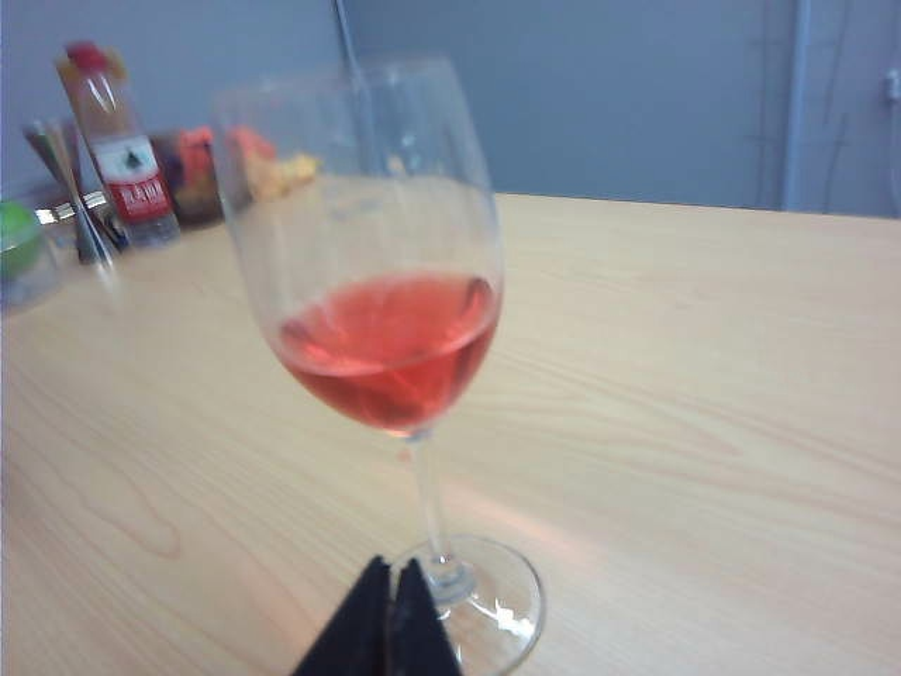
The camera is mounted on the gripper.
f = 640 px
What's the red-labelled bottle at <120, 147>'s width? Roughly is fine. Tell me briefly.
I'd say 0.07 metres.

